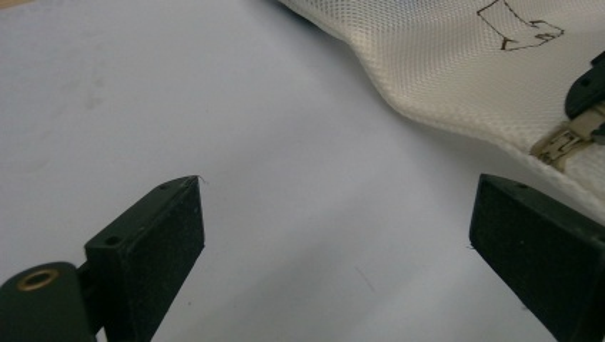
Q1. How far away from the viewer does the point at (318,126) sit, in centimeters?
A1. 19.6 cm

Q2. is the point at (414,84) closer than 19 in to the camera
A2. Yes

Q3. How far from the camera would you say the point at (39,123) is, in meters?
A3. 0.203 m

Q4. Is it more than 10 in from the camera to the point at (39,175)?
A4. No

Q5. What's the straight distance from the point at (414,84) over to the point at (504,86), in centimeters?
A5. 6.2 cm

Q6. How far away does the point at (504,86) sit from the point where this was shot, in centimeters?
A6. 20.4 cm

